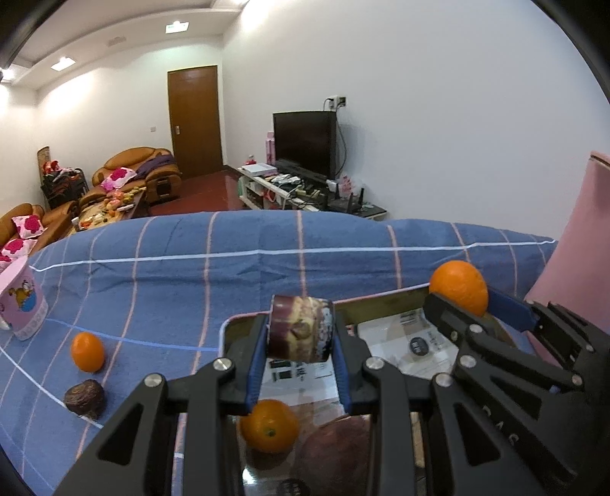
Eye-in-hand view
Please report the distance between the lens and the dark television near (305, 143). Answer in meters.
1.50 m
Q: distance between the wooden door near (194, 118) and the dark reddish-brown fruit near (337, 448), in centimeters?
441 cm
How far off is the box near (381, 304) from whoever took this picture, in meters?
0.17 m
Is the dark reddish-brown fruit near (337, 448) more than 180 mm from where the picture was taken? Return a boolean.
false
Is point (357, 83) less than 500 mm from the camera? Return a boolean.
false
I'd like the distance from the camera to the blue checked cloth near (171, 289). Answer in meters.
0.20 m
